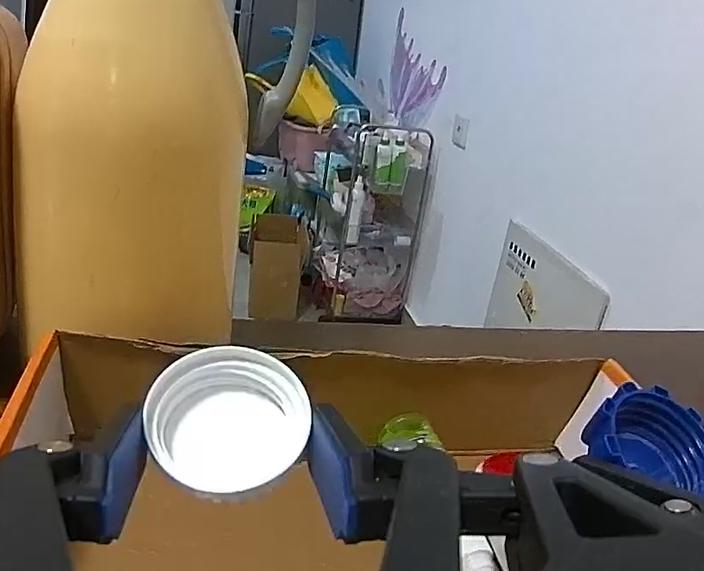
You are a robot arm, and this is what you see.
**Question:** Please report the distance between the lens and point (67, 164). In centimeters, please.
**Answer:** 30.3cm.

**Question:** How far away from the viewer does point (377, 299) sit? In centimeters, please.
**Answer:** 215.8cm.

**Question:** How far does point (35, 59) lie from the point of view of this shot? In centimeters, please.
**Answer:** 29.4cm.

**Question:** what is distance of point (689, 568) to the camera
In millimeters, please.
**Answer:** 66mm.

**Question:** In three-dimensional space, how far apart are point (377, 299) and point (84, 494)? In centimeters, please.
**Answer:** 207.0cm.

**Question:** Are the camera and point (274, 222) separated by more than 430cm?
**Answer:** No.

